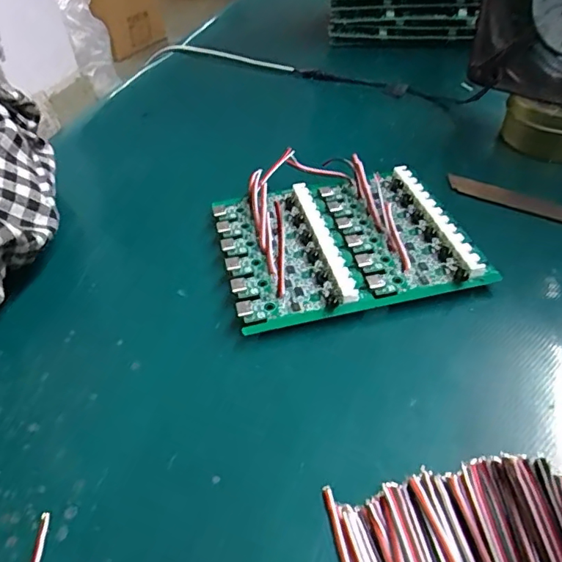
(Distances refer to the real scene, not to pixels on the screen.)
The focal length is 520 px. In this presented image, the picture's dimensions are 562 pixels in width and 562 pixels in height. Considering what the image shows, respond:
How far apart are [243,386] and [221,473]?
3.9cm

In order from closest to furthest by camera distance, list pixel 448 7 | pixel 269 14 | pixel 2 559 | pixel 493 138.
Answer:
pixel 2 559 < pixel 493 138 < pixel 448 7 < pixel 269 14

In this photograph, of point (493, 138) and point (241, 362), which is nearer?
point (241, 362)

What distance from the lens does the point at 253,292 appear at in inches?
9.78

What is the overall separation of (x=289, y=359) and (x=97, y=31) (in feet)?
7.23

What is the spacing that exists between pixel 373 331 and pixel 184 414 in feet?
0.30

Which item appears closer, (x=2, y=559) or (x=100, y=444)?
(x=2, y=559)

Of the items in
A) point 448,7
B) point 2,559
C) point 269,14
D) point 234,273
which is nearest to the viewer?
point 2,559

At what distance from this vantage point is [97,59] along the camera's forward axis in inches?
80.90

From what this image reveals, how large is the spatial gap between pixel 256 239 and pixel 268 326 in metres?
0.06

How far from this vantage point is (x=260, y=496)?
0.609ft

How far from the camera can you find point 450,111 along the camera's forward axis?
380mm

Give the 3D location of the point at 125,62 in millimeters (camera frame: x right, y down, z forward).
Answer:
(-658, -926, 2193)

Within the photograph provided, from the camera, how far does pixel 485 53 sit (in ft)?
1.10

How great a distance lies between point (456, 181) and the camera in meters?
0.31

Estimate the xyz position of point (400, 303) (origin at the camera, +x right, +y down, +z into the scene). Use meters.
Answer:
(0.056, 0.010, 0.241)

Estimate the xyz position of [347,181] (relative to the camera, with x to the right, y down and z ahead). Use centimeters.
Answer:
(3.9, -5.9, 30.4)

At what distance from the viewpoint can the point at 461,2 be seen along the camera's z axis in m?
0.43

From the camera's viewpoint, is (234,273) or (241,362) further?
(234,273)

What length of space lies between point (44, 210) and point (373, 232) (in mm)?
173

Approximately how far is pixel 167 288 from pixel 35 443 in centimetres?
9.6

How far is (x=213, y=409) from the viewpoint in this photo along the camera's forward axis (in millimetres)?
212

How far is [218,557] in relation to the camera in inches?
6.71
